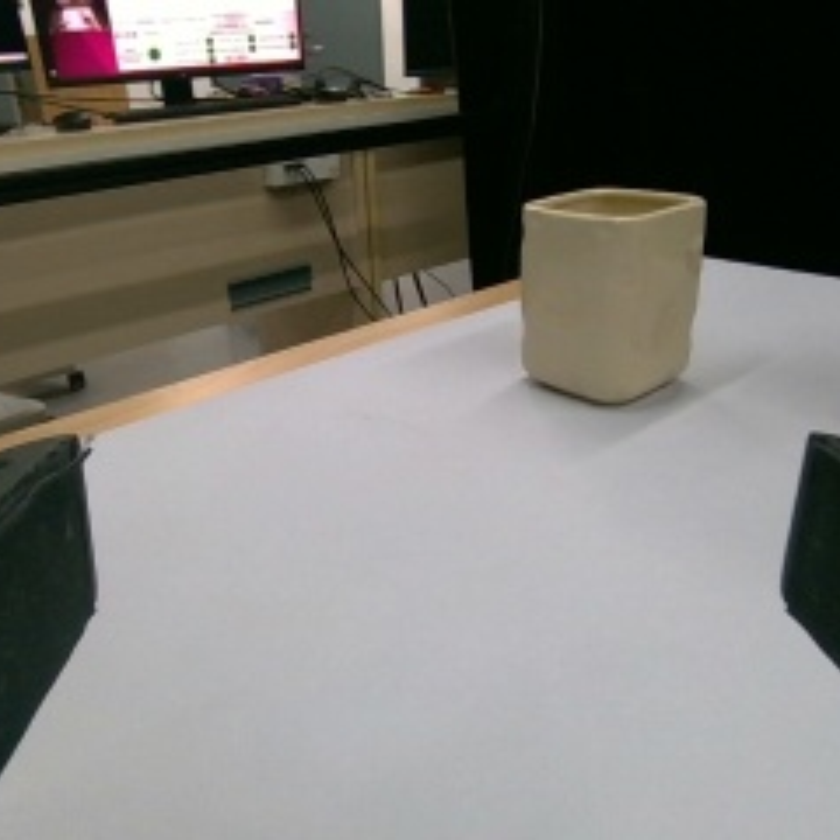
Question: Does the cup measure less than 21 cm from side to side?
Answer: yes

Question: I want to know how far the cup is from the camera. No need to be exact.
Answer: approximately 39 cm

